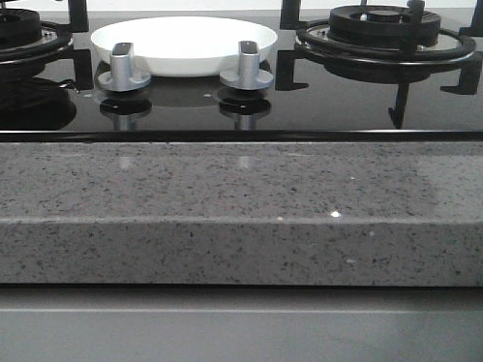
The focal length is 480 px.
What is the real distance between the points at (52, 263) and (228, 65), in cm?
22.9
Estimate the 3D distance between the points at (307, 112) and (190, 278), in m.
0.651
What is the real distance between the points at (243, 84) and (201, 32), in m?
0.222
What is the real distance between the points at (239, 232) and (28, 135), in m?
0.159
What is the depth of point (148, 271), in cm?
24.4
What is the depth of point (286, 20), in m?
0.529
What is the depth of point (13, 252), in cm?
24.1
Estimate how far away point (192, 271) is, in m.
0.244
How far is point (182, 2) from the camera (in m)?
0.782
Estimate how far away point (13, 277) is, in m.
0.247
